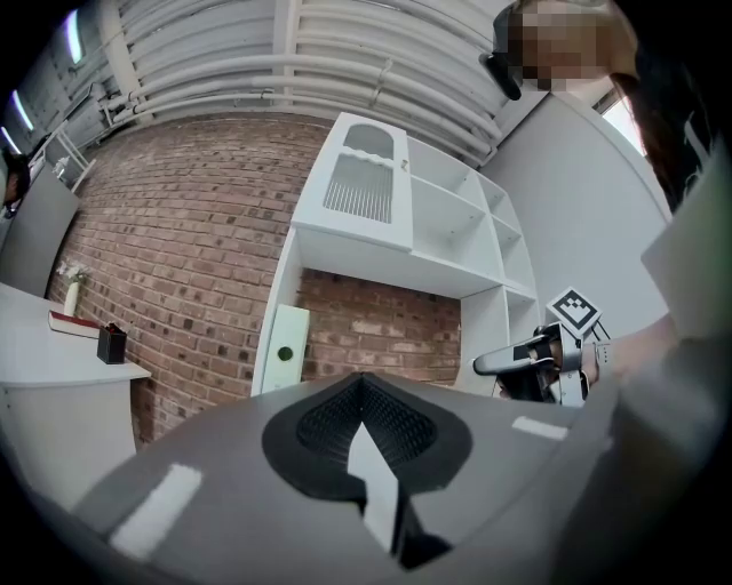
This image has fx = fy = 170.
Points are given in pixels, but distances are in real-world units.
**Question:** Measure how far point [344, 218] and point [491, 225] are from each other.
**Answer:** approximately 63.2 cm

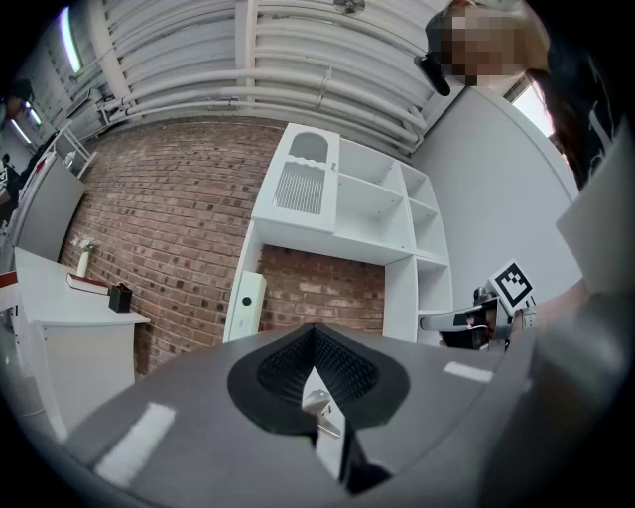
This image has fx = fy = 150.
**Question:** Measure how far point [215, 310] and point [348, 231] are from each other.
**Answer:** approximately 83.3 cm

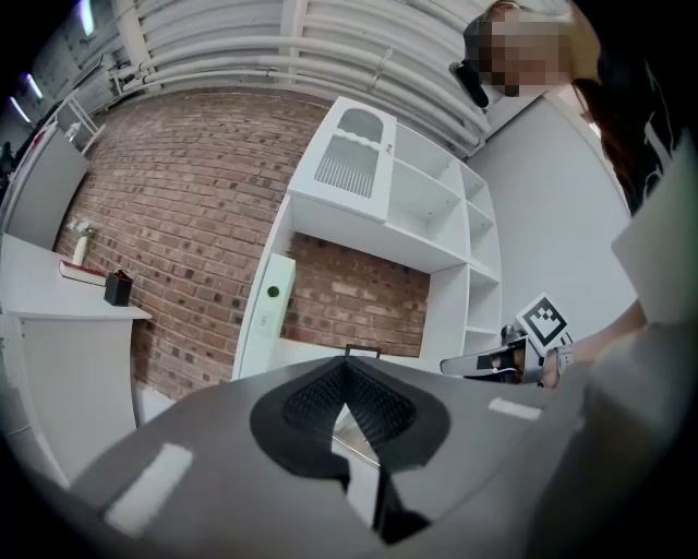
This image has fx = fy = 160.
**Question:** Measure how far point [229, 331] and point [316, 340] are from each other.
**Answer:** approximately 37.2 cm

